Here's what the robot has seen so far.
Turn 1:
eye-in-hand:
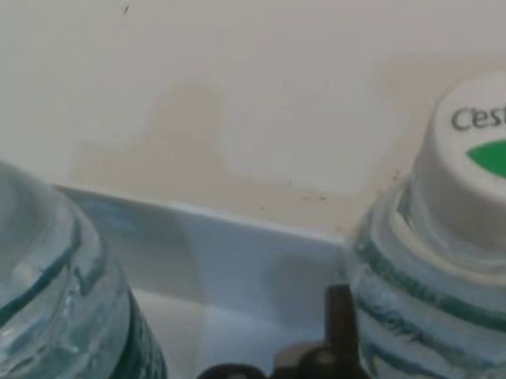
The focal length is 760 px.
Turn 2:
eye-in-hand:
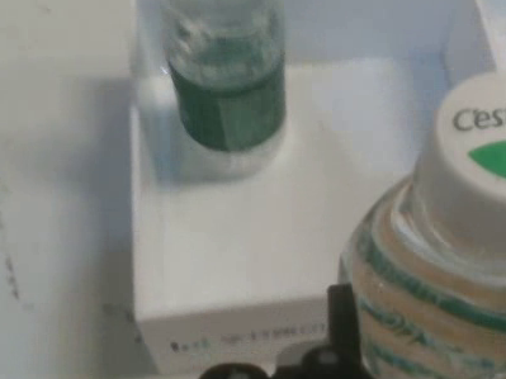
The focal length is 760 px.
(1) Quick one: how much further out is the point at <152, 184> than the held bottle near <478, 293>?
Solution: Something like 28.5 centimeters.
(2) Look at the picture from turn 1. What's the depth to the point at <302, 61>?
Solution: It's about 40.6 centimeters away.
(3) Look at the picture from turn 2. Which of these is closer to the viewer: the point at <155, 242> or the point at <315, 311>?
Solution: The point at <315, 311>, by the look of it.
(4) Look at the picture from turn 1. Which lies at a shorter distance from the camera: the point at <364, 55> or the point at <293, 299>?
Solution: Going with the point at <293, 299>.
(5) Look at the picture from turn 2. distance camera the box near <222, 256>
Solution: Roughly 43.7 centimeters.
